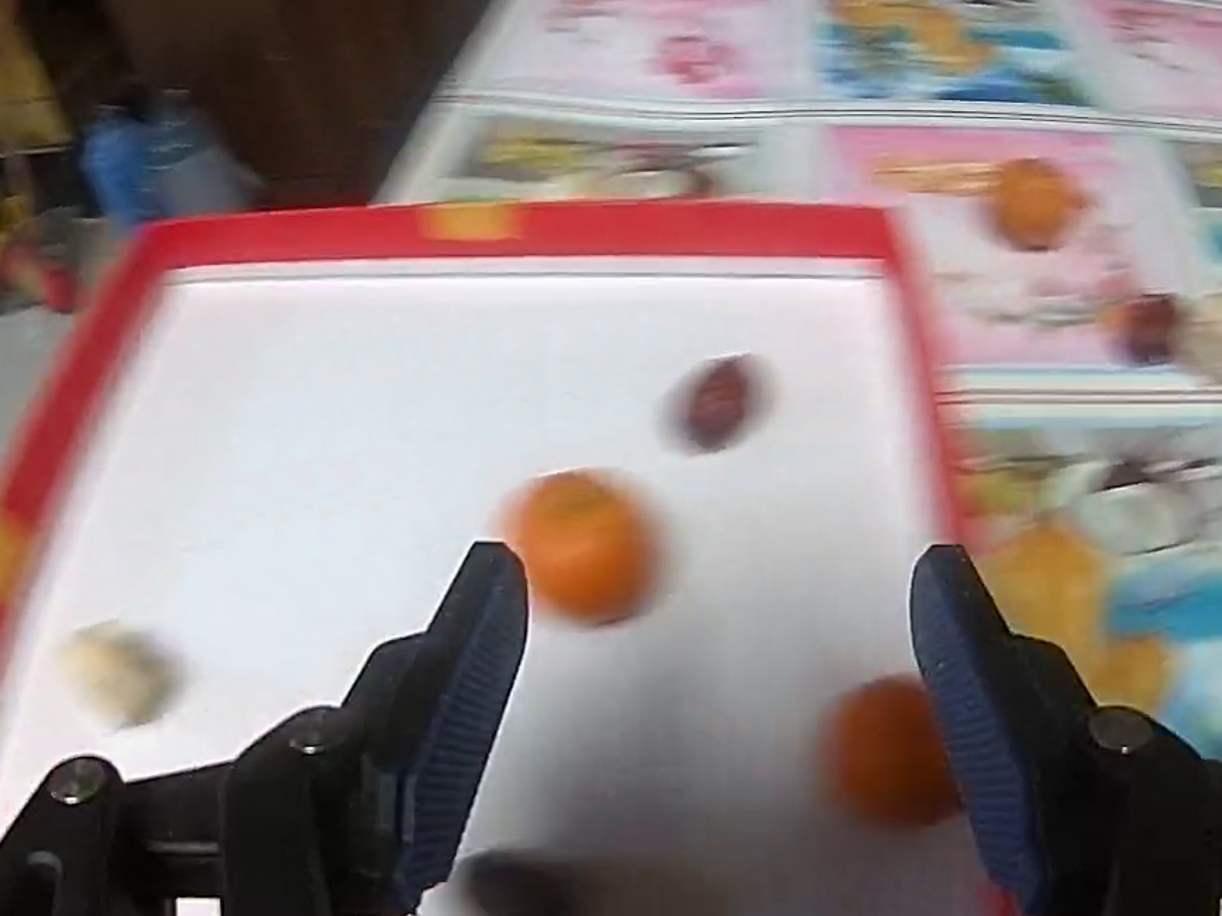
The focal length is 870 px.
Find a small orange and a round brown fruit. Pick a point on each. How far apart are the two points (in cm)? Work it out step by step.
Small orange: at (582, 537), depth ≈ 18.1 cm
Round brown fruit: at (1036, 206), depth ≈ 27.9 cm
Difference in the image plane ≈ 16.2 cm
Depth difference = 27.9 - 18.1 = 9.8 cm
Distance = sqrt(difference in the image plane^2 + depth difference^2) = sqrt(16.2^2 + 9.8^2) = 18.9 cm
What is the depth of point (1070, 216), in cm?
28.0
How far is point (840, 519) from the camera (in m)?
0.218
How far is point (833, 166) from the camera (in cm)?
33.0
